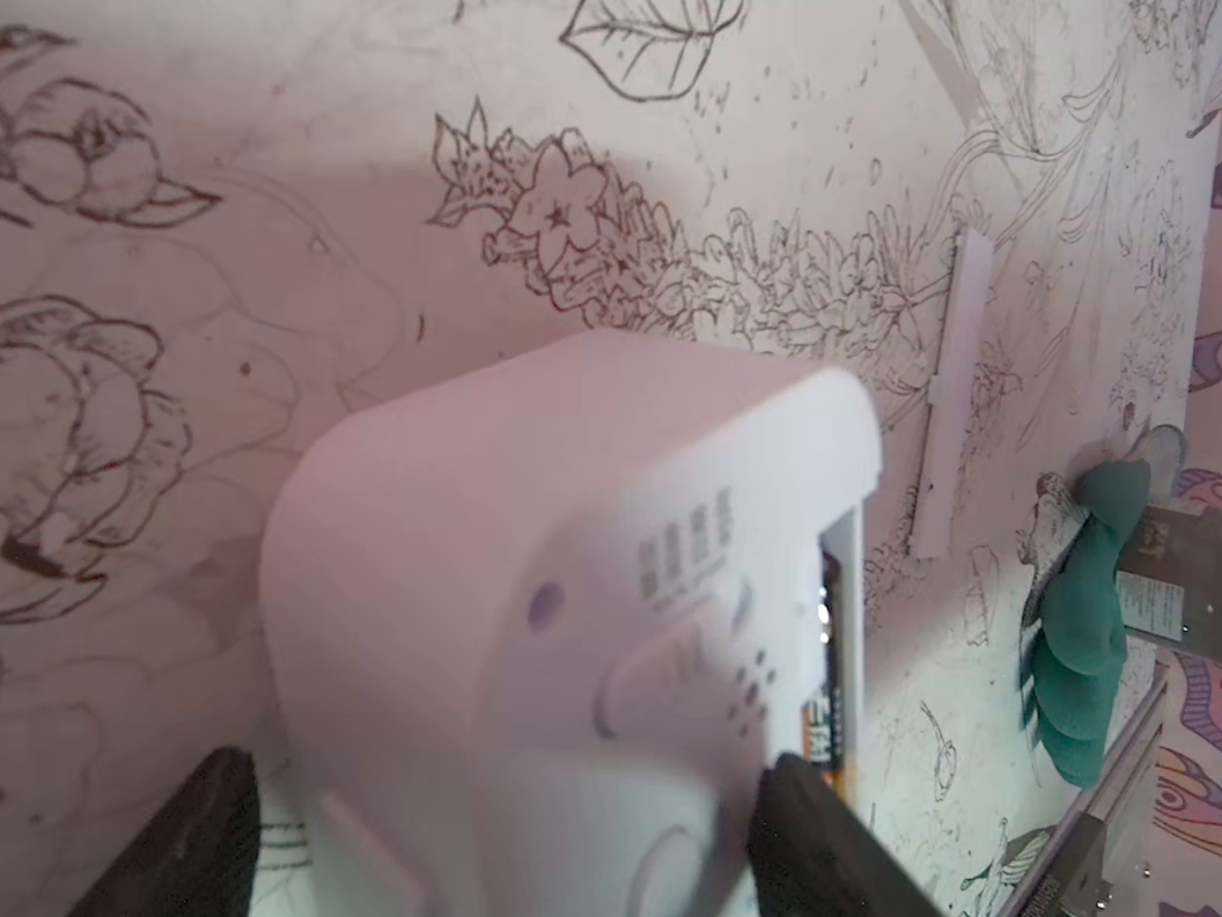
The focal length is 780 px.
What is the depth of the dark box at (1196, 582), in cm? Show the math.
Actual span ≈ 6.5 cm
Edges: (1183, 652), (1211, 508)
Span in the image = √((1211 − 1183)² + (652 − 508)²) = 147 px
Distance = focal length × actual span ÷ span in the image = 780 × 6.5 ÷ 147 = 34.5 cm
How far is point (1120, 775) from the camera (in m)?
0.489
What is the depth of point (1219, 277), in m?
0.535
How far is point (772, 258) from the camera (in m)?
0.172
